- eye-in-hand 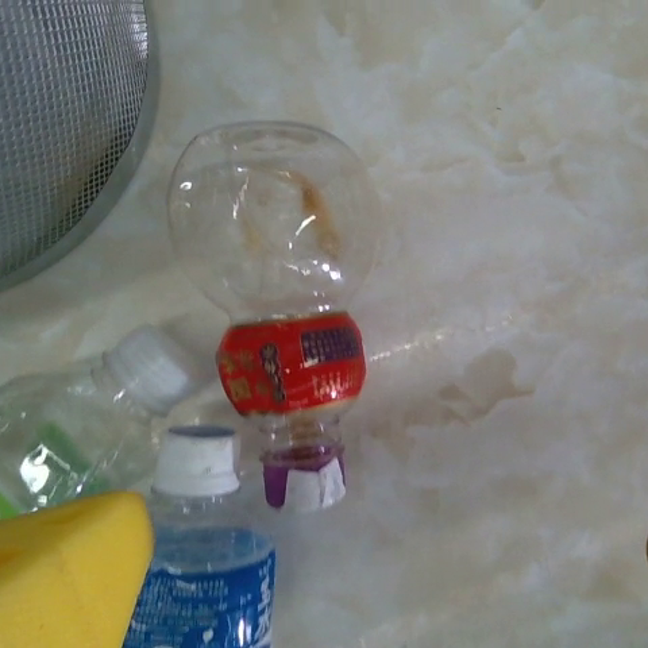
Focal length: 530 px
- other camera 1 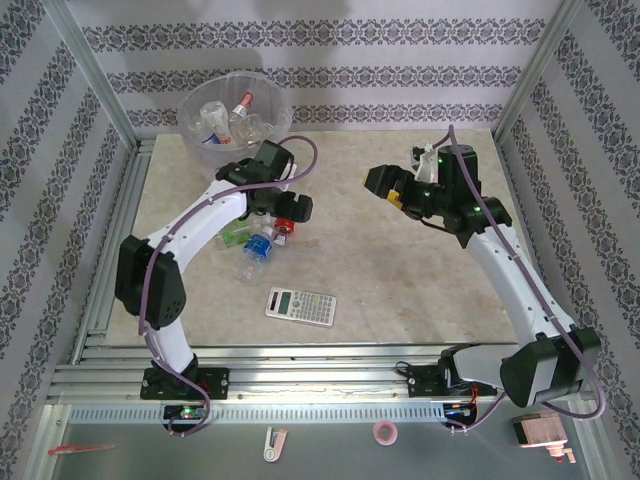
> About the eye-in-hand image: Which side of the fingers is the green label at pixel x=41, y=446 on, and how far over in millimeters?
left 123
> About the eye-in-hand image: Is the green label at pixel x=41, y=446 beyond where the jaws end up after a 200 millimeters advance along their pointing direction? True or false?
false
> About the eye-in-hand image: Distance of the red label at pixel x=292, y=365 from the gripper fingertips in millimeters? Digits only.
100
